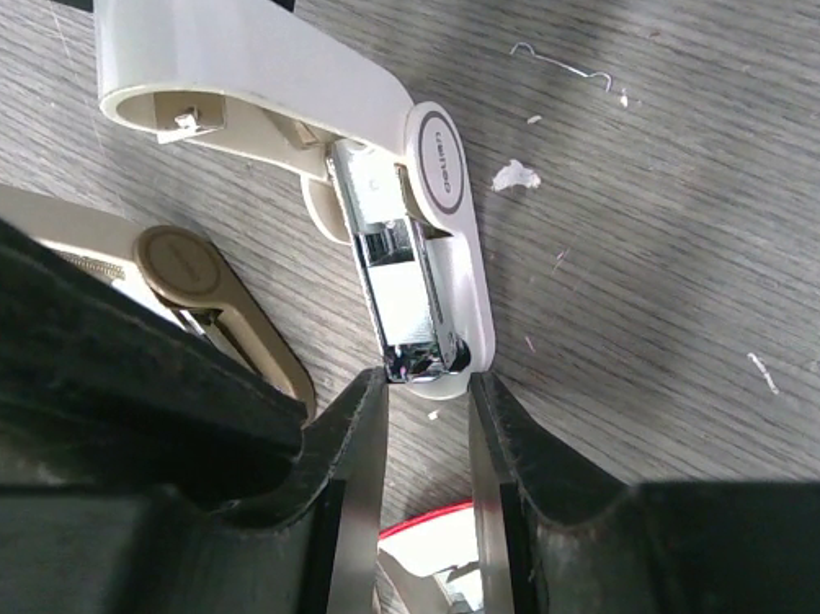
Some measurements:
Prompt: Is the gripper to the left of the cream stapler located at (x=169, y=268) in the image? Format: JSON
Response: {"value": false}

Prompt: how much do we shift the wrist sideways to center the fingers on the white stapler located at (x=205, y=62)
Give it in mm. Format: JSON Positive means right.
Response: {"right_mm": -27}

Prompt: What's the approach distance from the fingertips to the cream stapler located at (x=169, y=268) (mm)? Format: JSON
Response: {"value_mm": 30}

